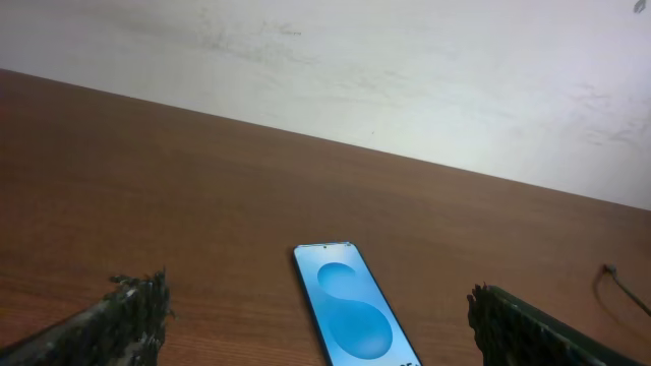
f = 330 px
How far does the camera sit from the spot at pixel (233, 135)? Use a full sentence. The range from the camera to the spot at pixel (233, 135) is 54.8 centimeters.
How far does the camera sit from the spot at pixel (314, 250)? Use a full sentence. The range from the camera to the spot at pixel (314, 250) is 35.1 centimeters.
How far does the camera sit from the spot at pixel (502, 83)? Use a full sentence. The range from the camera to the spot at pixel (502, 83) is 57.4 centimeters.
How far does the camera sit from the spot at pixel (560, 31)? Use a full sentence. The range from the camera to the spot at pixel (560, 31) is 53.1 centimeters.
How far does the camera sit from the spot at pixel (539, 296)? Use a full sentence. The range from the camera to the spot at pixel (539, 296) is 38.5 centimeters.
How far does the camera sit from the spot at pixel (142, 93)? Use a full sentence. The range from the camera to the spot at pixel (142, 93) is 57.5 centimeters.
